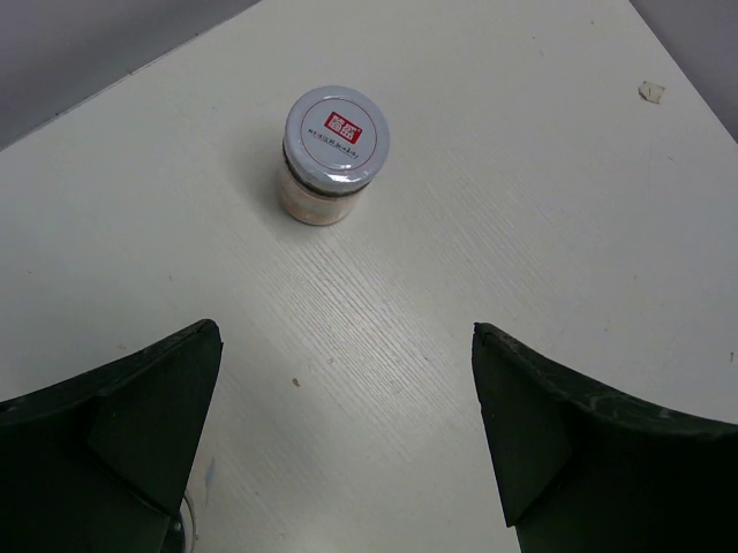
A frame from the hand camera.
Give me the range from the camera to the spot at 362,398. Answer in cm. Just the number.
33.6
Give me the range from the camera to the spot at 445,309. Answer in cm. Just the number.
36.1
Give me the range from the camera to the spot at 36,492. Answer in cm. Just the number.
6.7
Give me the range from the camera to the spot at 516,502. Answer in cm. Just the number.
10.5
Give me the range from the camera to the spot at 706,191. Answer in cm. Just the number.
44.2
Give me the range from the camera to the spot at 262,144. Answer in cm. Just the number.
34.5
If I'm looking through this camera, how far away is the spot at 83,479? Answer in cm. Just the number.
7.8
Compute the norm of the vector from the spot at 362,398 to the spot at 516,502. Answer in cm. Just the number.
23.6
